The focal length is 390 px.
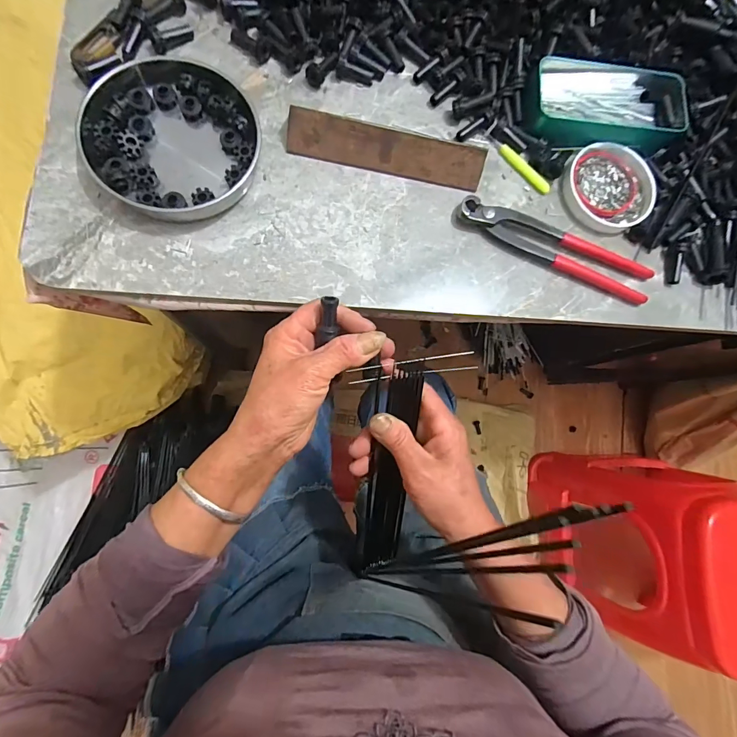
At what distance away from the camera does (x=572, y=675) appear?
291 millimetres

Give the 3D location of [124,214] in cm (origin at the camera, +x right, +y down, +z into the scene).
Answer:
(-21.0, -13.3, 33.7)

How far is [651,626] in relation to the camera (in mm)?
797

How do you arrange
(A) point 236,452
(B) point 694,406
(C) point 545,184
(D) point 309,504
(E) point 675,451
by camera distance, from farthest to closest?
(E) point 675,451 → (B) point 694,406 → (D) point 309,504 → (C) point 545,184 → (A) point 236,452

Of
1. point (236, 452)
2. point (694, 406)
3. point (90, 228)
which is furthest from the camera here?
point (694, 406)

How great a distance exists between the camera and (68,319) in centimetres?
71.2

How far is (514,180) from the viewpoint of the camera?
396 millimetres

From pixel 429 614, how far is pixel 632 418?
1.202m

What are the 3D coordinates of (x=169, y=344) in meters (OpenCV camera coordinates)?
(-0.382, -0.045, 0.750)

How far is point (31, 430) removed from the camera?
0.725 m

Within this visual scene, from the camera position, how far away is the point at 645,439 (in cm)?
121.2

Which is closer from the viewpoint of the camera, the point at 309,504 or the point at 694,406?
the point at 309,504

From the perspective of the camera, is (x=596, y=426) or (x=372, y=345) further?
(x=596, y=426)

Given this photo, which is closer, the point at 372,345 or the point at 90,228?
the point at 372,345

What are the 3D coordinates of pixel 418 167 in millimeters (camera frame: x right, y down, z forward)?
(48, -190, 369)

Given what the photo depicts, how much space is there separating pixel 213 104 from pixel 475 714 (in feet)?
1.621

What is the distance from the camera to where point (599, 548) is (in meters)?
1.230

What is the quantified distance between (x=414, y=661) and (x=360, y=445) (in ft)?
0.503

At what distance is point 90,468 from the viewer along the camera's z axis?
3.372 feet

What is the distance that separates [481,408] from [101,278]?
106.0cm

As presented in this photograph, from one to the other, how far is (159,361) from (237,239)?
20.65 inches

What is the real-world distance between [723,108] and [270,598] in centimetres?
70.5

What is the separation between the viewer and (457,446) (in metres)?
0.295
